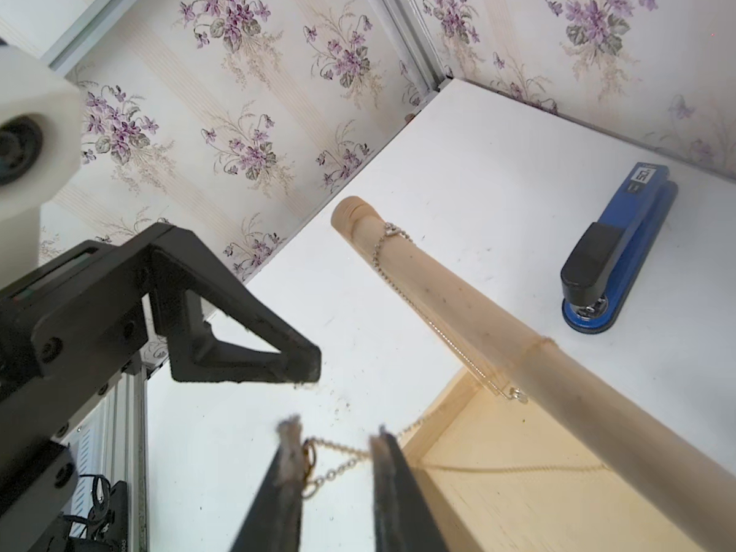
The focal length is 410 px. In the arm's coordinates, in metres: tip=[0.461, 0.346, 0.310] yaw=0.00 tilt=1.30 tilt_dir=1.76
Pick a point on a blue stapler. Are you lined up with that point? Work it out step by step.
Blue stapler: at (604, 262)
Spot straight below the gripper: below the picture
Offset right in the picture ≈ 0.097 m
Offset up in the picture ≈ 0.179 m
Picture right, in the arm's axes = (cos(yaw), sin(yaw)) = (cos(0.00), sin(0.00)) = (1.000, 0.000)
Picture up, in the arm's axes = (-sin(yaw), cos(yaw)) = (0.000, 1.000)
Move = offset right · picture right + offset up · picture up = 0.097 · (1.000, 0.000) + 0.179 · (0.000, 1.000) = (0.097, 0.179) m
Target = tip + move = (0.461, 0.346) + (0.097, 0.179) = (0.558, 0.525) m
Distance to move = √(0.097² + 0.179²) = 0.204 m
Lined up (within 0.02 m)? 0.204 ≥ 0.02, so no
